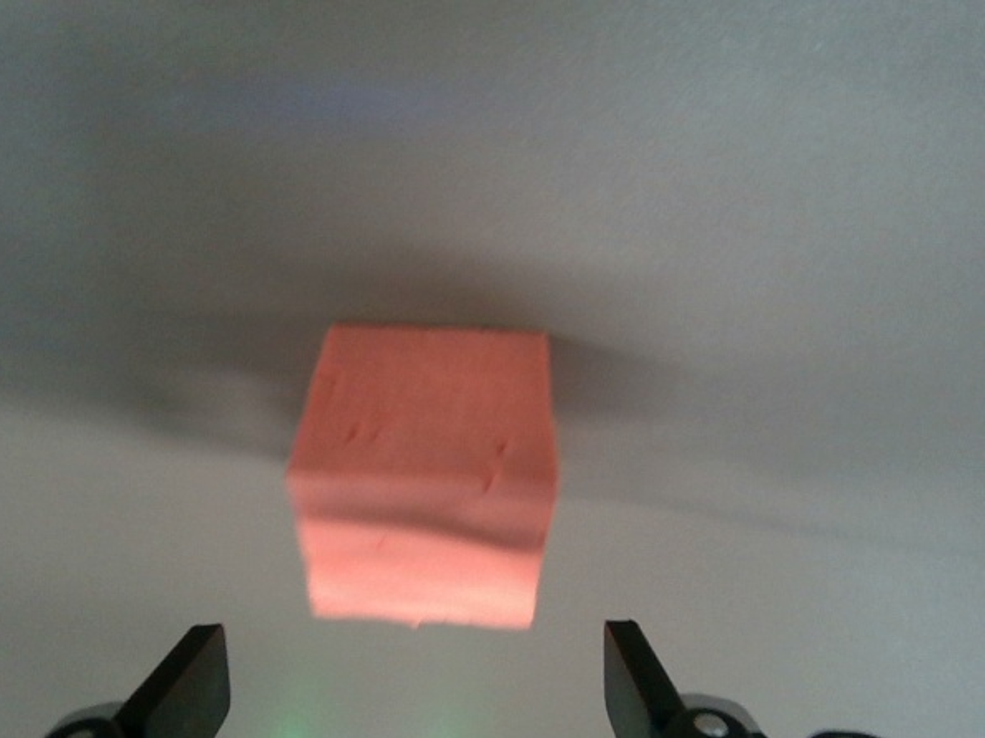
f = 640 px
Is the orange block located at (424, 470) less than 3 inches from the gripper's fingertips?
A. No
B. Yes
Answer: B.
